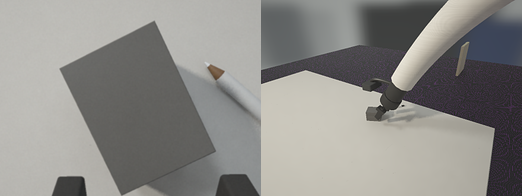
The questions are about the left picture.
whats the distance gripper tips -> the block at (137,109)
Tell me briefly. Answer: Distance is 1.4 inches.
